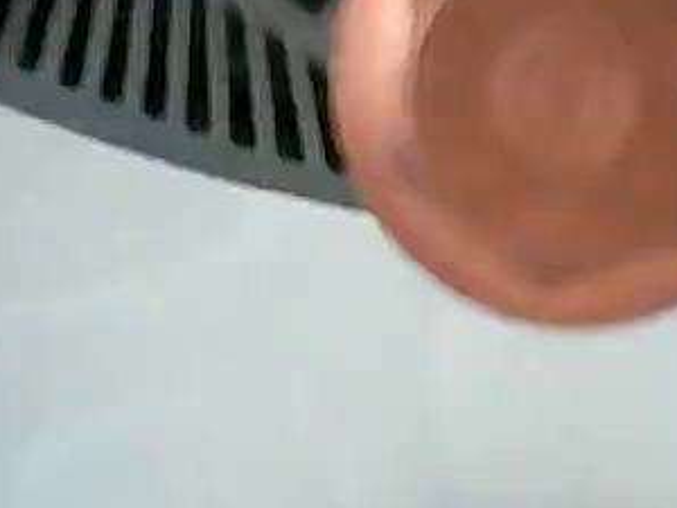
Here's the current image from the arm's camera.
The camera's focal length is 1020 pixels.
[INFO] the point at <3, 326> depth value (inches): 11
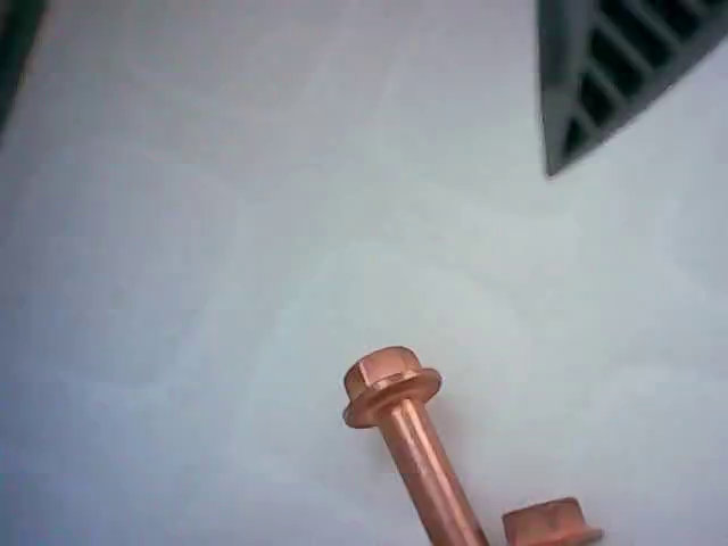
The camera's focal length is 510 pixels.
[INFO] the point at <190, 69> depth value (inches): 9
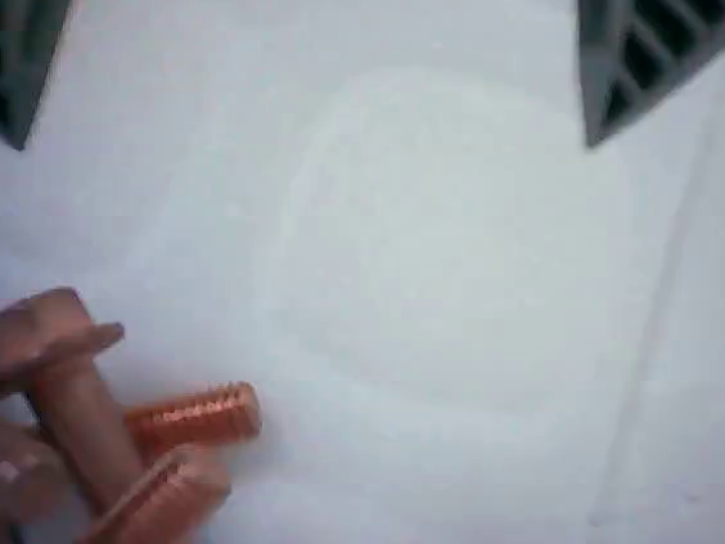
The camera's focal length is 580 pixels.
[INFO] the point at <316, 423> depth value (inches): 9
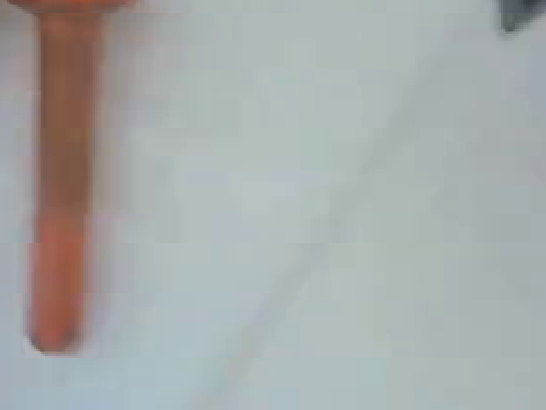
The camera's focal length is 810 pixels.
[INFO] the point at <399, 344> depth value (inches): 11
